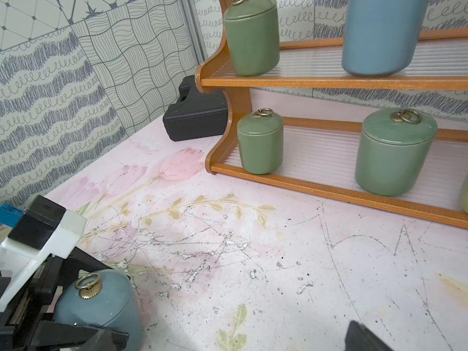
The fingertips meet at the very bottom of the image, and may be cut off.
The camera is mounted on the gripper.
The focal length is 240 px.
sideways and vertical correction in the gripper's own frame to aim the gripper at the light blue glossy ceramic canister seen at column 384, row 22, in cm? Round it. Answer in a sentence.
In the gripper frame, pointing the fingers straight at the light blue glossy ceramic canister seen at column 384, row 22 calls for a shift of 15 centimetres right and 13 centimetres up.
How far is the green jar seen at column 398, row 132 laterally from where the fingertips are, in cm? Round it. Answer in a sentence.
The side-to-side move that centers the gripper on the green jar seen at column 398, row 132 is 20 centimetres right.
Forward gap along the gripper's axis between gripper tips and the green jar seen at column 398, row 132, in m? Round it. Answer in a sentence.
Projected onto the approach axis, the distance from the fingertips to the green jar seen at column 398, row 132 comes to 0.23 metres.
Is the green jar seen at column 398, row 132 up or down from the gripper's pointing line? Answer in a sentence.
In the gripper's own frame, the vertical direction toward the green jar seen at column 398, row 132 is up.
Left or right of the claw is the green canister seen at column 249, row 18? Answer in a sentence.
Horizontally, the green canister seen at column 249, row 18 is offset from the gripper to the right.
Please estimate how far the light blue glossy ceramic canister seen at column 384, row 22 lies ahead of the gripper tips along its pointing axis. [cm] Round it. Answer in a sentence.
The forward distance from the fingertips along the approach axis to the light blue glossy ceramic canister seen at column 384, row 22 is 23 centimetres.
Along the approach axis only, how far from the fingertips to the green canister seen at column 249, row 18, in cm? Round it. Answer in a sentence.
Only counting the approach direction, the green canister seen at column 249, row 18 is forward of the fingertip plane by 32 centimetres.
